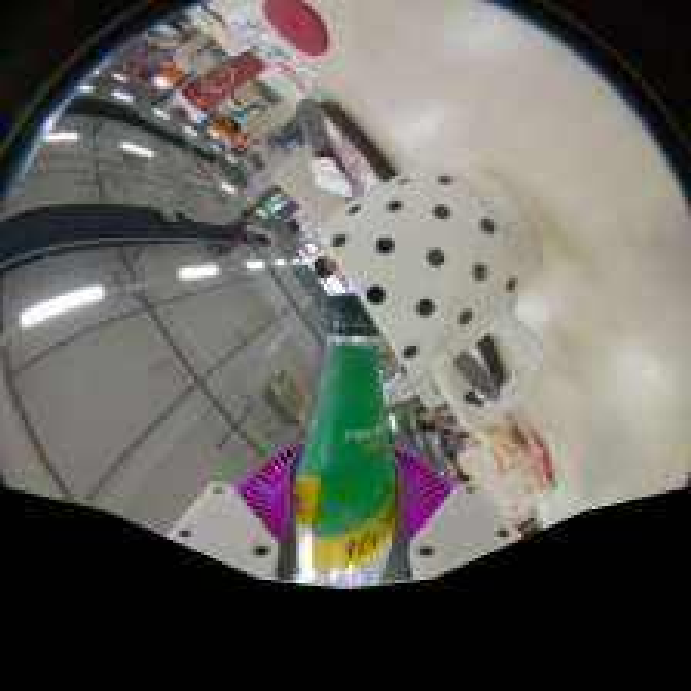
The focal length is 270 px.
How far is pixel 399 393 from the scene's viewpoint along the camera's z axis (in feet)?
24.86

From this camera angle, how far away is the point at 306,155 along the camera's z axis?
58.1 cm

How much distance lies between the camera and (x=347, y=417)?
102 millimetres

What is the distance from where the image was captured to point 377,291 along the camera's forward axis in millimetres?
96

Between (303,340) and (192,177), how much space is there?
5.96 metres

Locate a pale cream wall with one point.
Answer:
(495, 109)

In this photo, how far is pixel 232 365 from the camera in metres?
4.61

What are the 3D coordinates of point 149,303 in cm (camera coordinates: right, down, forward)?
(-293.6, -59.8, 316.9)

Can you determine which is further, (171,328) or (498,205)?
(171,328)

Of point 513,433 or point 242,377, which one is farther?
point 242,377

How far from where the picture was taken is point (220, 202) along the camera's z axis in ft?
20.59

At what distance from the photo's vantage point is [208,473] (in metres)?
3.03

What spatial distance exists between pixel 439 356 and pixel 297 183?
0.69 metres

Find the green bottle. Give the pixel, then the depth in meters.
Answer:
(347, 433), 0.100 meters

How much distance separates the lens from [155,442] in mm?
2498

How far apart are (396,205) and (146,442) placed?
3545mm

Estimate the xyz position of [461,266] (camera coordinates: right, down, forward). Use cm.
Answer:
(4.2, -2.9, 9.1)

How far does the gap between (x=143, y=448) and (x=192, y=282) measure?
132.19 inches

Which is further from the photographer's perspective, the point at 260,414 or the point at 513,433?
the point at 260,414
